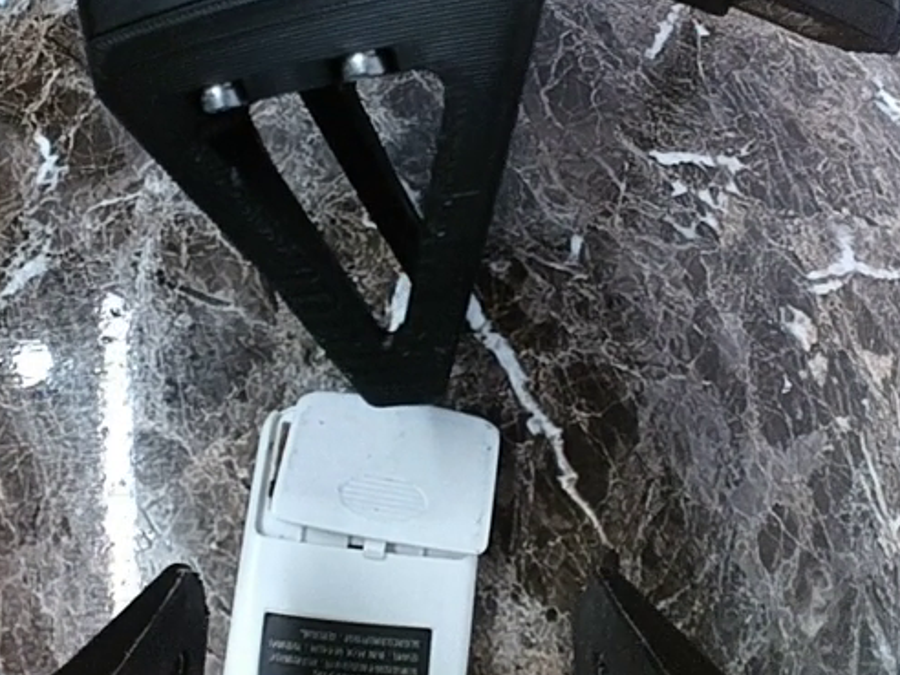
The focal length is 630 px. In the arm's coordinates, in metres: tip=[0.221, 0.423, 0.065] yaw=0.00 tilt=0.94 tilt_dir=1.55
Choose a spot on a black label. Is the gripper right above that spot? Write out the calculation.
Black label: at (308, 655)
Going straight down, the gripper lands at: (387, 599)
Error right in the image ≈ -0.017 m
Error up in the image ≈ -0.013 m
Image right, in the arm's axes = (cos(yaw), sin(yaw)) = (cos(0.00), sin(0.00)) = (1.000, 0.000)
Image up, in the arm's axes = (-sin(yaw), cos(yaw)) = (0.000, 1.000)
Move = error right * image right + error up * image up = -0.017 * (1.000, 0.000) + (-0.013) * (0.000, 1.000) = (-0.017, -0.013) m
New position = tip + move = (0.221, 0.423) + (-0.017, -0.013) = (0.204, 0.410) m
Length of the move = sqrt((-0.017)^2 + (-0.013)^2) = 0.021 m
Lined up (within 0.02 m)? 0.021 >= 0.02, so no
